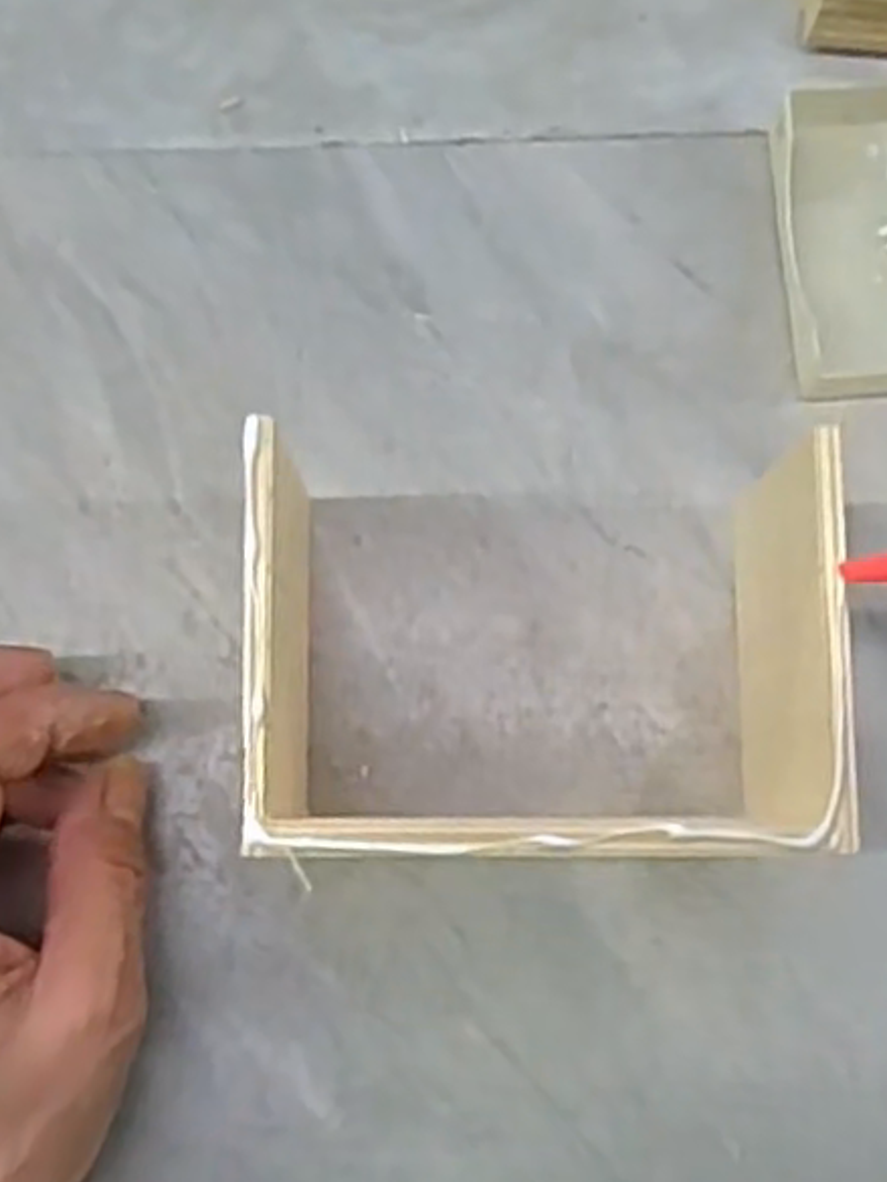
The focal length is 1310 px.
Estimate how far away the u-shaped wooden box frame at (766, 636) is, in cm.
28.8
